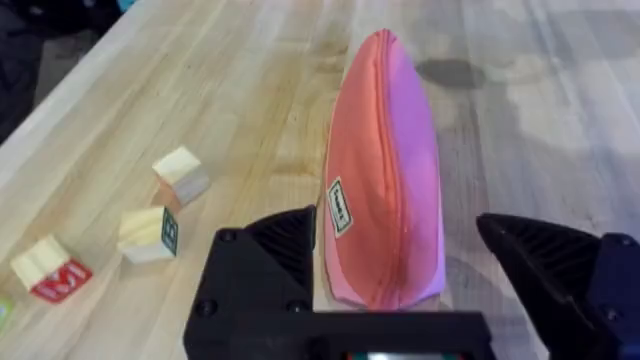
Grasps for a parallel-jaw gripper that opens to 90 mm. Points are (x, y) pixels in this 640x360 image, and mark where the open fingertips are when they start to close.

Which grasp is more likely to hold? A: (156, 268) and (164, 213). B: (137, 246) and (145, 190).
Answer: A

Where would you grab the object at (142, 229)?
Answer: [[115, 241], [194, 241]]

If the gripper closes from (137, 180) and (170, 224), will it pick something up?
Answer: No

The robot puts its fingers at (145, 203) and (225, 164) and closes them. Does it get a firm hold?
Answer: Yes

